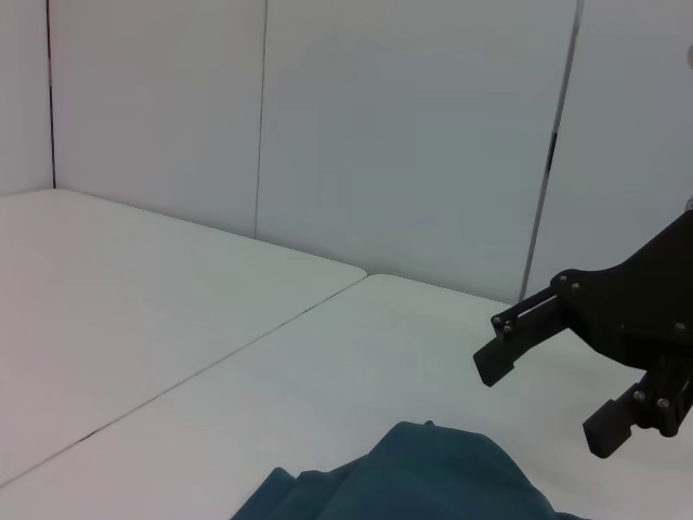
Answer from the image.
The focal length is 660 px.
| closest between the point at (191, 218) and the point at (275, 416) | The point at (275, 416) |
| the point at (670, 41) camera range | 66.0 cm |
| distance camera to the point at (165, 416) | 49.4 cm |
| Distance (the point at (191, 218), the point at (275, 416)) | 55.4 cm |
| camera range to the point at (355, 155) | 84.9 cm |
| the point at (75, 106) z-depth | 104.4 cm |
